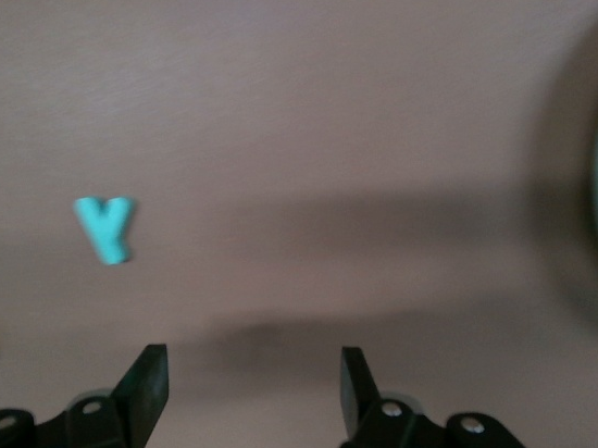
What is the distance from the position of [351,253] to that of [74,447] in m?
0.141

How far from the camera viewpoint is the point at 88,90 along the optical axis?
7.58 inches

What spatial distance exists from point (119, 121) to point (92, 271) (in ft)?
0.250

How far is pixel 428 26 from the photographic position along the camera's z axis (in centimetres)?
18.9

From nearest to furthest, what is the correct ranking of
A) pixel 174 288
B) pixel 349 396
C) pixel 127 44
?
1. pixel 349 396
2. pixel 127 44
3. pixel 174 288

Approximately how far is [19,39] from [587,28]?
26.0 cm

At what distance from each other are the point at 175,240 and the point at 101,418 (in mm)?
107

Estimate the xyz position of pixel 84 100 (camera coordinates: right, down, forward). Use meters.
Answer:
(-0.102, -0.059, 0.193)

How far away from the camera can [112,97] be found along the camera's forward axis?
19.3 centimetres

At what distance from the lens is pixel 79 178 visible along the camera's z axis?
200mm

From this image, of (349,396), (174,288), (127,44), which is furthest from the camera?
(174,288)

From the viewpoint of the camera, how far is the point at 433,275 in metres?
0.210

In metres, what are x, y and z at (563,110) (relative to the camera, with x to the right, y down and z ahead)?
(0.122, -0.052, 0.195)

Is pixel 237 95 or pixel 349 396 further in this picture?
pixel 237 95

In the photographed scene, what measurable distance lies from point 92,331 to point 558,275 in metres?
0.235

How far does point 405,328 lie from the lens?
0.215 m

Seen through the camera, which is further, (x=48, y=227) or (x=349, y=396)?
(x=48, y=227)

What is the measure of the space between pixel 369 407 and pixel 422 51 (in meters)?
0.153

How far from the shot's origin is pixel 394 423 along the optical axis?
10.8 centimetres

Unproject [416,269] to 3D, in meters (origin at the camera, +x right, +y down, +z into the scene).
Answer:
(0.058, 0.022, 0.209)

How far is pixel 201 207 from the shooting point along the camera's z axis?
203mm

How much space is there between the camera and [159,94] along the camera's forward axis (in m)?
0.193
